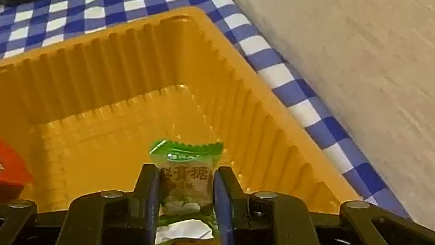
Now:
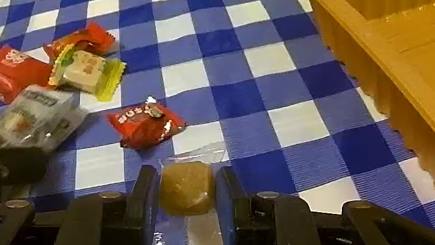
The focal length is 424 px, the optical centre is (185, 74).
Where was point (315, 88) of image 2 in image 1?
hidden
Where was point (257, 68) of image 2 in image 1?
out of view
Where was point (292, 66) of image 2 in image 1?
hidden
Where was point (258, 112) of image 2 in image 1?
out of view
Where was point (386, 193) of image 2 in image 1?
hidden
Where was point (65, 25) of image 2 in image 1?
out of view
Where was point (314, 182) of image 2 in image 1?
out of view
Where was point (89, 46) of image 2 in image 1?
out of view
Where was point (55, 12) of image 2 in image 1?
out of view
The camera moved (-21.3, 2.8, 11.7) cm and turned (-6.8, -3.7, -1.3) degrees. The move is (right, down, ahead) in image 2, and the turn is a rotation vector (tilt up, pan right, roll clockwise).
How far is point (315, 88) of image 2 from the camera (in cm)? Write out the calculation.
In image 1: hidden, so can't triangulate
Estimated depth ~ 23.9 cm
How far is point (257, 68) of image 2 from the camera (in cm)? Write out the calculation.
In image 1: out of view, so can't triangulate
Estimated depth ~ 26.1 cm
